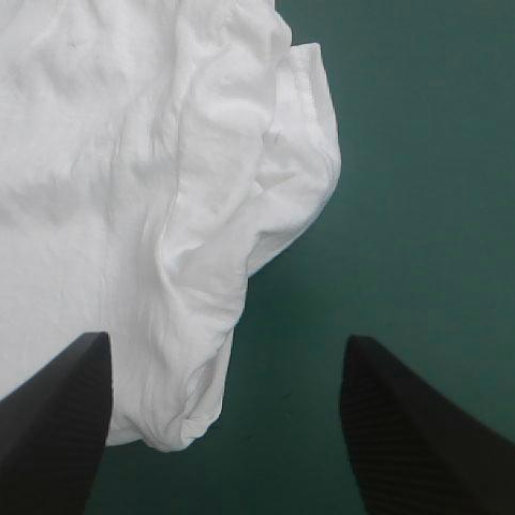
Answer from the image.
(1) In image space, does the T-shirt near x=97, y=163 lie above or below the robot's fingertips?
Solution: Above
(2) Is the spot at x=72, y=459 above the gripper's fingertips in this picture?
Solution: No
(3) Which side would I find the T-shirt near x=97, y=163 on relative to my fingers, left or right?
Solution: Left
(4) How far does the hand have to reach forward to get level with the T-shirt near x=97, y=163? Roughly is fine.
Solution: 19 cm
